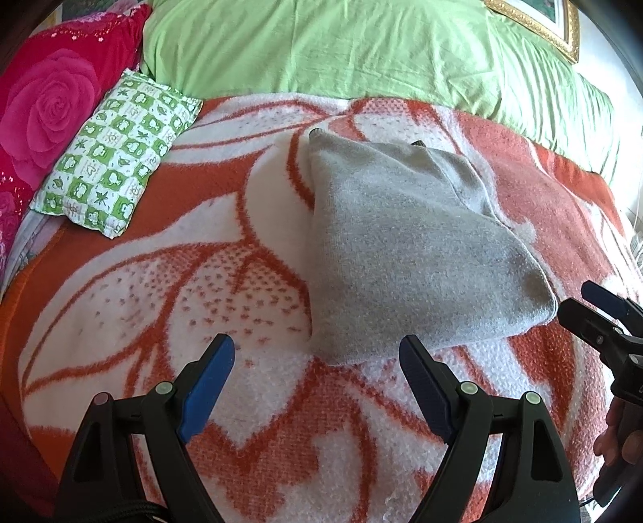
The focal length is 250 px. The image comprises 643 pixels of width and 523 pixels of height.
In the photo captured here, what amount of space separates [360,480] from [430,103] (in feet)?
1.93

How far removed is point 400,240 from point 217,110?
1.548ft

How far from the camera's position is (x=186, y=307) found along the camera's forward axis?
21.9 centimetres

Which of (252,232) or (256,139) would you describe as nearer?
(252,232)

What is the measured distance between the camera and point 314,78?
1.220 ft

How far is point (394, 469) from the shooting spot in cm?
13.1

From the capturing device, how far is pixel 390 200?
227mm

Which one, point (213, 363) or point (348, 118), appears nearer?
point (213, 363)

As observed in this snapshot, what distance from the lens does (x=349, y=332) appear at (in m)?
0.17

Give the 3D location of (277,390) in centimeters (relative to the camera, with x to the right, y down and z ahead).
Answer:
(-3.1, 9.3, 17.8)

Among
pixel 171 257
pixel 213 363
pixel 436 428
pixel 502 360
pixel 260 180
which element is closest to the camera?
pixel 436 428

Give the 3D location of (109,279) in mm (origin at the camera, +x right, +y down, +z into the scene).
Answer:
(-266, 9, 235)

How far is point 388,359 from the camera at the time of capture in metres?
0.19

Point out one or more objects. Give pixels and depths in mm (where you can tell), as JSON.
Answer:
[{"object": "small grey knitted garment", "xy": [406, 241], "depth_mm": 195}, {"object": "green-and-white patterned small pillow", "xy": [117, 153]}, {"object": "orange-and-white blanket", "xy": [160, 281], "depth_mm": 237}, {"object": "pink rose cushion", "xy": [44, 105]}]

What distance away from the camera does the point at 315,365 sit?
0.624 ft

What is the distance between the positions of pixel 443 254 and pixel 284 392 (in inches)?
6.74

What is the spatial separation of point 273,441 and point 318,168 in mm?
268

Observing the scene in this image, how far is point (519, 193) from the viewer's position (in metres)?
0.32
